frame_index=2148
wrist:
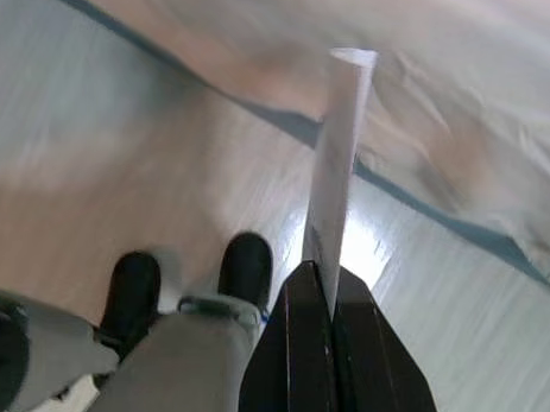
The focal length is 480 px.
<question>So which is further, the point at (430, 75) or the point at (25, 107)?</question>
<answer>point at (25, 107)</answer>
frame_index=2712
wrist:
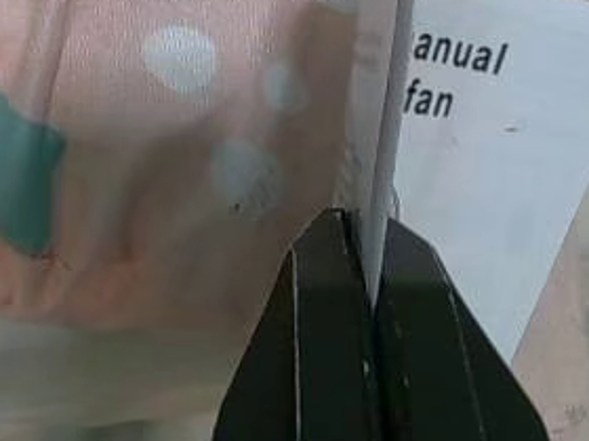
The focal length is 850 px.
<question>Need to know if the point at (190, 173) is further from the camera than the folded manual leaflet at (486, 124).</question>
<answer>yes</answer>
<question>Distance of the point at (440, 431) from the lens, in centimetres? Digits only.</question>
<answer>7.3</answer>
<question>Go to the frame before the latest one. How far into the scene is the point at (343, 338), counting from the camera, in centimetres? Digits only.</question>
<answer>7.4</answer>
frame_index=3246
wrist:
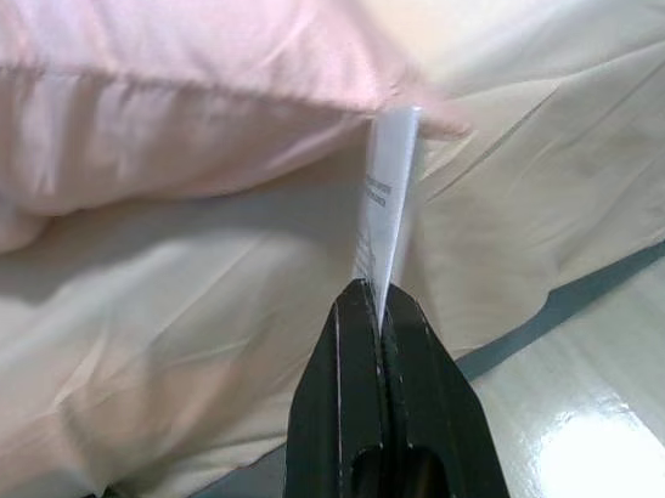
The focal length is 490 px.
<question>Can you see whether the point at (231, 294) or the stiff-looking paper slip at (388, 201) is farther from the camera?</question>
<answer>point at (231, 294)</answer>
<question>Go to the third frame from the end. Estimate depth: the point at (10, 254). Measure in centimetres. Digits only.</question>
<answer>62.0</answer>
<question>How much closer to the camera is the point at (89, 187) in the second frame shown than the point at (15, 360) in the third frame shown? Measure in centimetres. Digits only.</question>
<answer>8.1</answer>
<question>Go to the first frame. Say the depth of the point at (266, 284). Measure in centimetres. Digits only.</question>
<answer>61.1</answer>
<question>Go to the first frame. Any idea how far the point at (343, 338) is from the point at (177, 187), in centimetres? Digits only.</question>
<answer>56.5</answer>
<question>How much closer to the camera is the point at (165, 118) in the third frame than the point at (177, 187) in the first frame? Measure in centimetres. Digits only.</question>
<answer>46.2</answer>
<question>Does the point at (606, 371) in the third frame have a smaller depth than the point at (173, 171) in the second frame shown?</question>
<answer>no</answer>
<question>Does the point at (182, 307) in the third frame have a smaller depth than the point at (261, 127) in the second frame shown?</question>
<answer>no</answer>
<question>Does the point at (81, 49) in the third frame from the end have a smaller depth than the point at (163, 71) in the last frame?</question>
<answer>no</answer>
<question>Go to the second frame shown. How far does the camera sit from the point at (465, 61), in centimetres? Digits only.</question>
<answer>13.9</answer>
